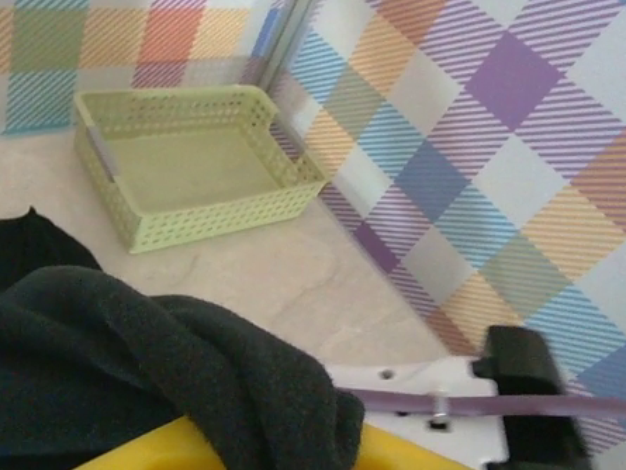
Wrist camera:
Which lies at a shorter distance from the camera: the surface at (2,220) or the surface at (500,466)?
(1) the surface at (2,220) (2) the surface at (500,466)
Answer: 2
What is the true 3D distance from the surface at (172,287) to the surface at (360,317)?
(1) 14.6 cm (2) 8.6 cm (3) 5.0 cm (4) 25.1 cm
Answer: 4
How far off is the surface at (360,317) from whoever took this picture?
(1) 73.3 cm (2) 40.1 cm (3) 22.0 cm
Answer: 1
which is nearer, the surface at (172,287) or the surface at (311,120)
(1) the surface at (172,287) (2) the surface at (311,120)
Answer: 1
What depth does the camera see the surface at (192,261) at?
(1) 66.6 cm (2) 38.2 cm
Answer: 1
Less than 40 cm between the lens and the surface at (218,214)?
(1) No (2) Yes
Answer: 1
